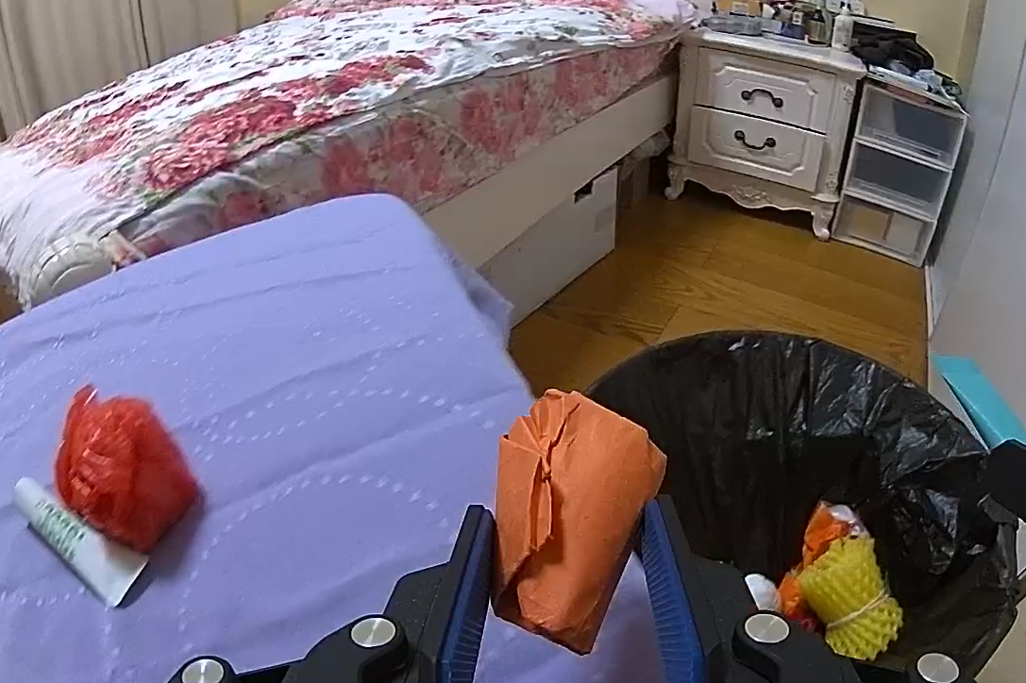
Please work out how wide the orange paper wad seen at (578, 474) is. In cm, please. Round it. Just the number.

3

Depth-wise, which is further back, the red plastic bag or the orange paper wad seen at (578, 474)?

red plastic bag

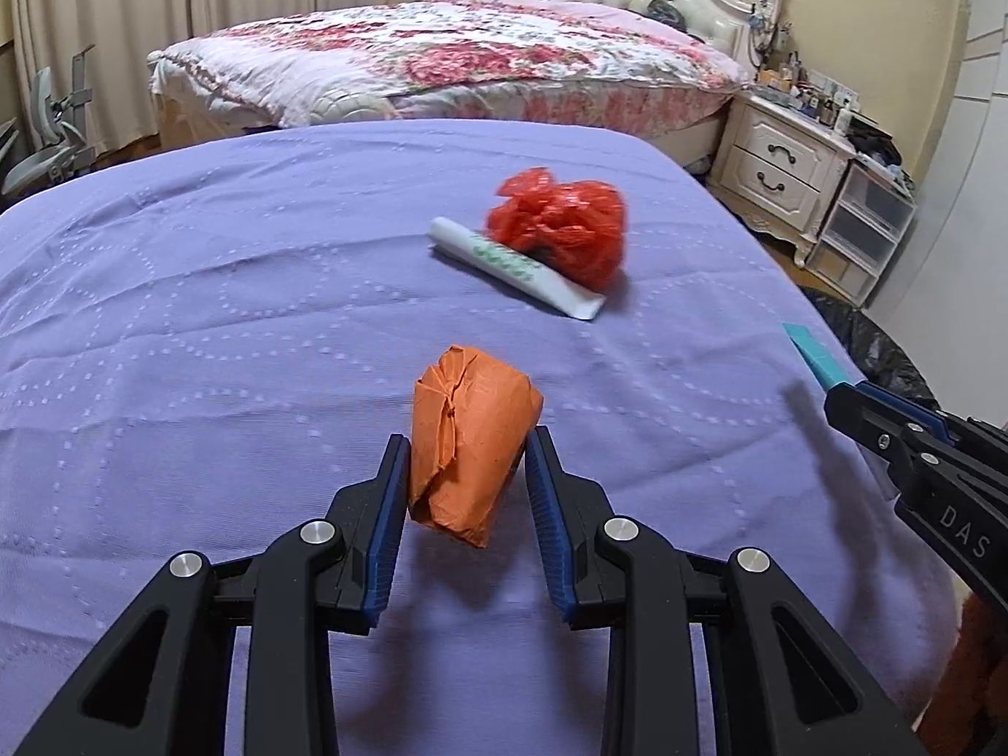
Depth-wise, which is further back, the orange paper wad or the white tube seen at (455, 239)?

white tube

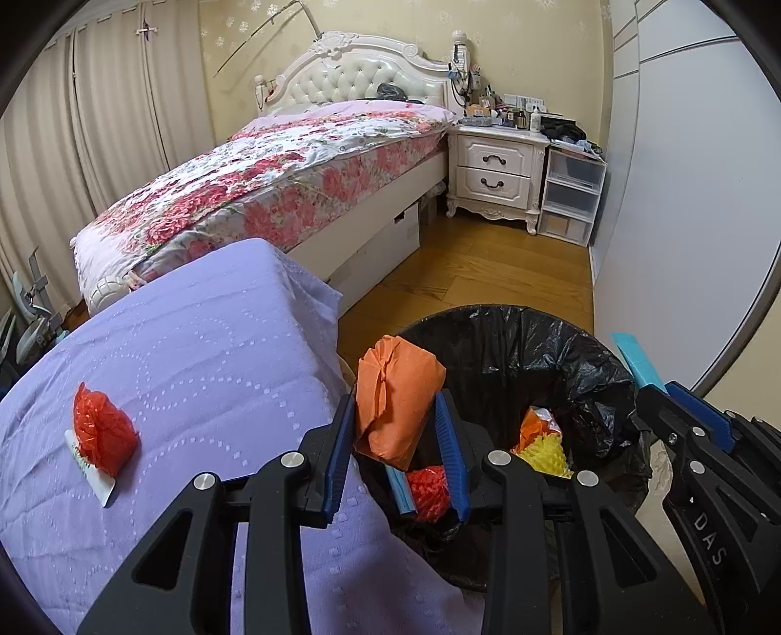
Depth-wise, which is further back, the orange paper wad seen at (400, 378) or the red plastic bag seen at (427, 483)?

red plastic bag

